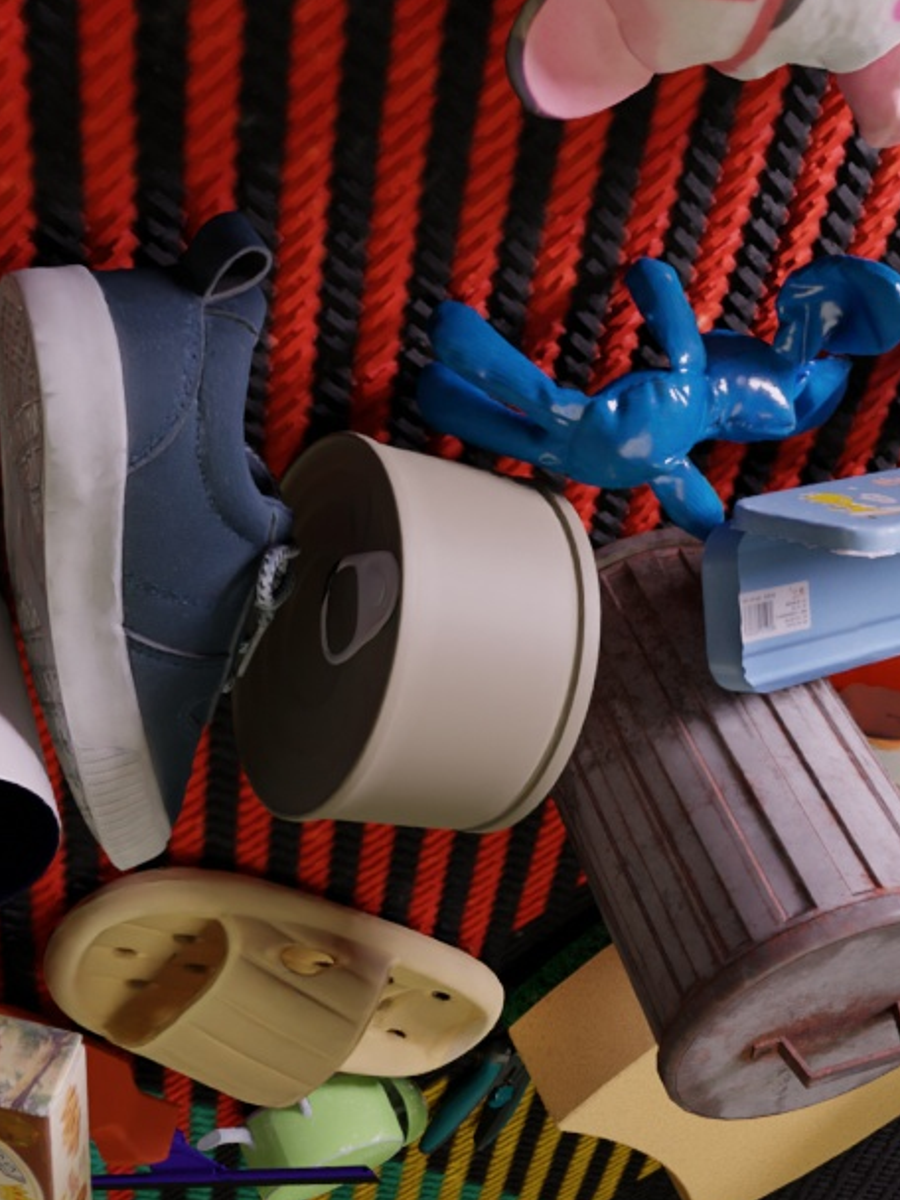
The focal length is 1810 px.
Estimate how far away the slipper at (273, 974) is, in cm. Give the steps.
Opposite edges: (61, 921), (465, 1055)
True size across the line of sight ≈ 19.7 cm
Size in pixels = √((465 - 61)² + (1055 - 921)²) = 426 px
Depth = focal length · true size / size in pixels = 1810 · 19.7 / 426 = 83.7 cm
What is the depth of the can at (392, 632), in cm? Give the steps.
Opposite edges: (407, 449), (407, 827)
True size across the line of sight ≈ 12.7 cm
Size in pixels = 827 - 449 = 378 px
Depth = focal length · true size / size in pixels = 1810 · 12.7 / 378 = 60.8 cm
